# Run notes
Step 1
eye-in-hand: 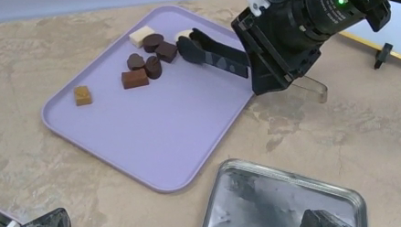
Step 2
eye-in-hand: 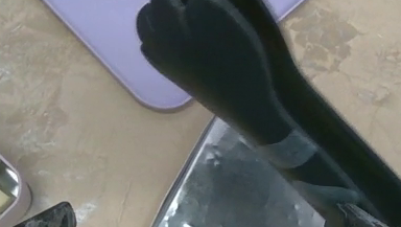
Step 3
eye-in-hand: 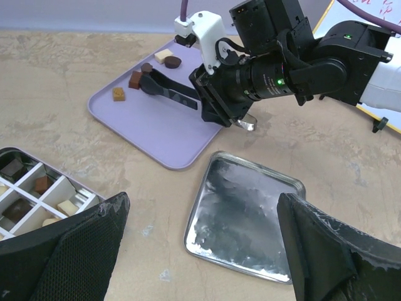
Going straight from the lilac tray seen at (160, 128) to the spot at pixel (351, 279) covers 450 mm.
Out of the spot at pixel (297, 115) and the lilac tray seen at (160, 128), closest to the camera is the lilac tray seen at (160, 128).
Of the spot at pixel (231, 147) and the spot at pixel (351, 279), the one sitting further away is the spot at pixel (231, 147).
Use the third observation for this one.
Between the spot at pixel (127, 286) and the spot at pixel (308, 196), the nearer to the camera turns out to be the spot at pixel (127, 286).
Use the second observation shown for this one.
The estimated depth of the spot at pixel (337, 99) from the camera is 469 mm.
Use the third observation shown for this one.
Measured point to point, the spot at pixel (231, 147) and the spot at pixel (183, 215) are 163 mm apart.
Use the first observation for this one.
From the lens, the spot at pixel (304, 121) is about 553 mm away.
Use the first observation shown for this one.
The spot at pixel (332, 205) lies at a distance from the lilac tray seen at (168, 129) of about 228 mm.
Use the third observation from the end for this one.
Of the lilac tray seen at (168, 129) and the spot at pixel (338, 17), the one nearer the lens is the spot at pixel (338, 17).
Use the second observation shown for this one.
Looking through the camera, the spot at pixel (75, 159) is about 386 mm away.
